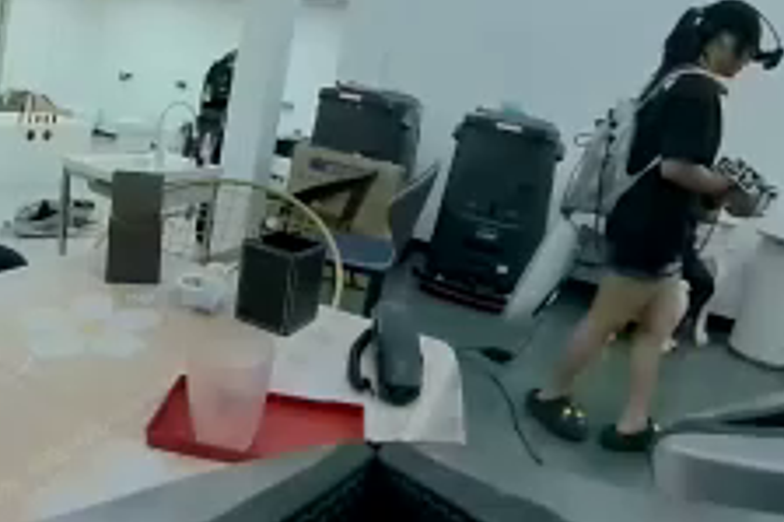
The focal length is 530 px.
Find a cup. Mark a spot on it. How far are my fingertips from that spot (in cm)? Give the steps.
Where the fingertips would meet: pixel (406, 432), depth ≈ 11.0 cm
Cup: pixel (229, 369), depth ≈ 40.4 cm
Forward = object depth − fingertip depth = 40.4 − 11.0 = 29.4 cm
Right of the fingertips ≈ -12.2 cm
Down from the fingertips ≈ 9.2 cm
Distance = √(forward² + right² + down²) = √(29.4² + (-12.2)² + 9.2²) = 33.1 cm
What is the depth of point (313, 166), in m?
2.796
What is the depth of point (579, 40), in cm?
314.1
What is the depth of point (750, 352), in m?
2.684
